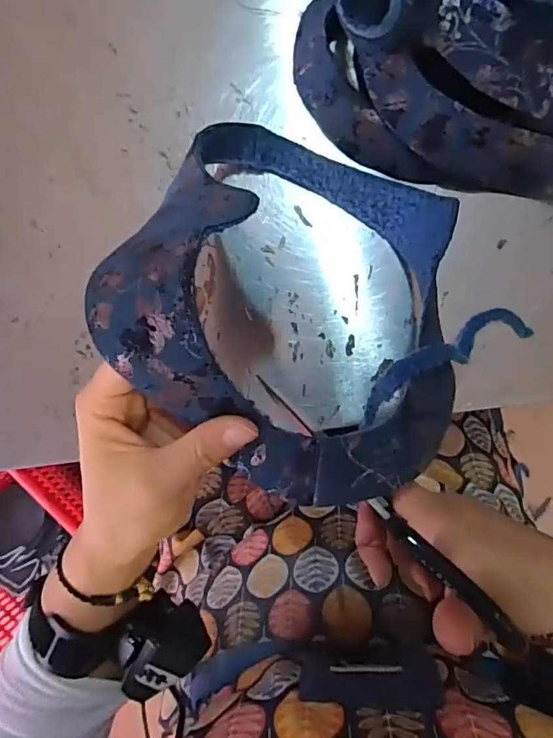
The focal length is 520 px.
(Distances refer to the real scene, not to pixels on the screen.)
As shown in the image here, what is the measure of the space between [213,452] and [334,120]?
23.5 cm

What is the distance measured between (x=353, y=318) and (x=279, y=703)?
0.751 feet

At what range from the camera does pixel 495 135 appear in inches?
12.00

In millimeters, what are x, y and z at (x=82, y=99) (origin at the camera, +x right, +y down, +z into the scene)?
(-135, -187, 359)

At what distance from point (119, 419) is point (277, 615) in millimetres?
232

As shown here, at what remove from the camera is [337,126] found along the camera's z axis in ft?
1.10

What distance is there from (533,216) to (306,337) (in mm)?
167

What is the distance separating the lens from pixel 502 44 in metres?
0.28

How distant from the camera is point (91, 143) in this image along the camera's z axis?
0.36 m

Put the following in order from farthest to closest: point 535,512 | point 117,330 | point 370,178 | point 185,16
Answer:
point 535,512 > point 185,16 > point 370,178 > point 117,330

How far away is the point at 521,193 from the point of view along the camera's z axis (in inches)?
12.98

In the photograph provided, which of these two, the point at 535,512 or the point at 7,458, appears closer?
the point at 7,458

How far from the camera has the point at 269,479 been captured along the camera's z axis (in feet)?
0.76

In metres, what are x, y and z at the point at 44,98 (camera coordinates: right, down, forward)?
(-0.163, -0.190, 0.363)

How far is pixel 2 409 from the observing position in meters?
0.38

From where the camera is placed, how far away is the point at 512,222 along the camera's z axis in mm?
339

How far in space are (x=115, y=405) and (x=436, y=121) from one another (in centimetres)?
25.1

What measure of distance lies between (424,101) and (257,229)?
0.13 m

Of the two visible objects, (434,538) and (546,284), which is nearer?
(434,538)

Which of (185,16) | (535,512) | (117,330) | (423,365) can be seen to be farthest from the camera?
(535,512)

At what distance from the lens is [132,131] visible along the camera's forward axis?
0.35 metres

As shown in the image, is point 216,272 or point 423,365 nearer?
point 423,365

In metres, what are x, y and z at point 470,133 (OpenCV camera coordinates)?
(0.116, -0.141, 0.310)
